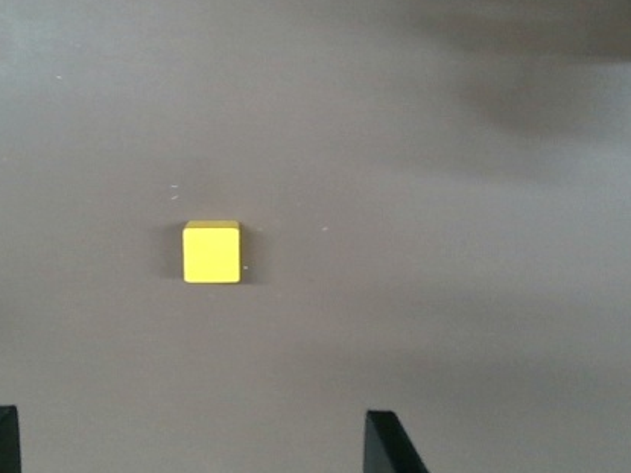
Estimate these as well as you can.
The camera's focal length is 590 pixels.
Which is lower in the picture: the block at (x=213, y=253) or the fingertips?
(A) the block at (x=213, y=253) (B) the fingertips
(B)
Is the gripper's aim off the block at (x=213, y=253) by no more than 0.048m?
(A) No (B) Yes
(B)
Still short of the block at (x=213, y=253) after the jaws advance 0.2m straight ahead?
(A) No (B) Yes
(B)
